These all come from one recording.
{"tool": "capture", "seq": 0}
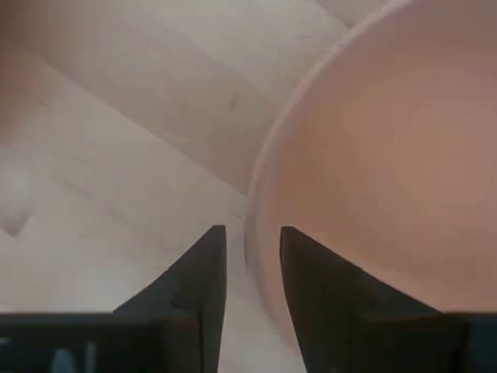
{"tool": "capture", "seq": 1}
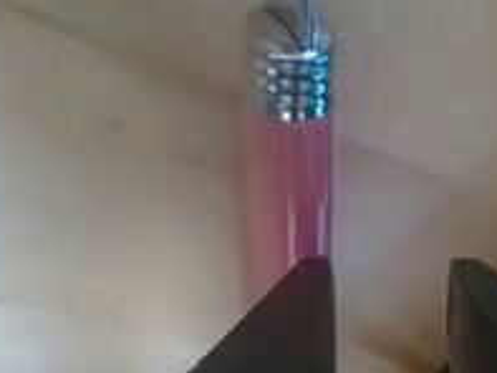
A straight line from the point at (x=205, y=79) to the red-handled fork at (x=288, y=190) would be 2.2 centimeters long.
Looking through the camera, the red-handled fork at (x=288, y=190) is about 11.7 centimeters away.
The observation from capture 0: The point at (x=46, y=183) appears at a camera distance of 16.8 centimeters.
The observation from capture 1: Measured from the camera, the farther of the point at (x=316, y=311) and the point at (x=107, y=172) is the point at (x=107, y=172).
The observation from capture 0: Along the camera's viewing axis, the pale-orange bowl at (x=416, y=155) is 15.3 centimeters out.
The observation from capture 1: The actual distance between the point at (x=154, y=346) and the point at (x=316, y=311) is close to 5.9 centimeters.
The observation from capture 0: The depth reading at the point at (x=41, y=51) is 14.9 centimeters.
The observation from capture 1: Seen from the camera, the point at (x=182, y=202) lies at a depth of 11.8 centimeters.
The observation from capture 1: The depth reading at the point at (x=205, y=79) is 10.5 centimeters.
